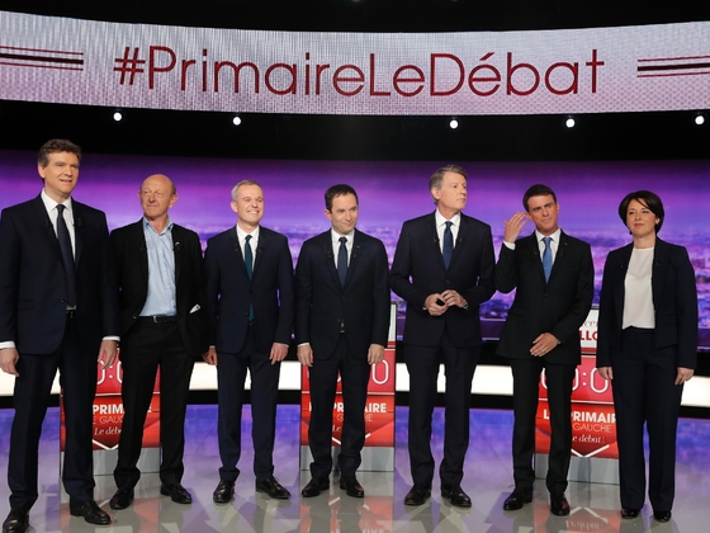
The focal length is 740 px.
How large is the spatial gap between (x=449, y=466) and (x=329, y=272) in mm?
1420

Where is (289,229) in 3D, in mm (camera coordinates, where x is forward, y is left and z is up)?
(8557, 759, 434)

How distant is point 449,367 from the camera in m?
4.55

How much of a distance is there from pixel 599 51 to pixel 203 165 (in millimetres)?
4410

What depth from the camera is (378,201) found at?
28.1 ft

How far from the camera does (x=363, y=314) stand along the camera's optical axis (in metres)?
4.66

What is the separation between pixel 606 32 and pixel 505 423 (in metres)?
3.84

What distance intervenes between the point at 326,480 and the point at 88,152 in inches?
194

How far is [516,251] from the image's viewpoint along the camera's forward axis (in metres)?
4.67

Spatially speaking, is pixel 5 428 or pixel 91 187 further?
pixel 91 187

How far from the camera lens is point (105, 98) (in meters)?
7.01

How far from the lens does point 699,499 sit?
15.8ft

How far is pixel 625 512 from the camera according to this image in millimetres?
4367

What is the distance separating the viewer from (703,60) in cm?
671

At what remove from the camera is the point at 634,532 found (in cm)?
412

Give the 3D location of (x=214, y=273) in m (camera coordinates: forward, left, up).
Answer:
(4.60, 0.88, -0.04)

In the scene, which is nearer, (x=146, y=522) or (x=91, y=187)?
(x=146, y=522)

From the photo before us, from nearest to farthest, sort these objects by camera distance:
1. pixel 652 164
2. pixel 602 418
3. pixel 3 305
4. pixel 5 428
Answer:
pixel 3 305
pixel 602 418
pixel 5 428
pixel 652 164

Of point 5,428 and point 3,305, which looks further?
point 5,428

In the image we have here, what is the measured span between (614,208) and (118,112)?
552 cm

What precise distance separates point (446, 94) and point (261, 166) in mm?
2465

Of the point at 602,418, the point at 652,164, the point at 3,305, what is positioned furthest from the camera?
the point at 652,164

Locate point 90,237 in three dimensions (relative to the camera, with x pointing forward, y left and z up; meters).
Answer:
(4.15, 1.49, 0.16)
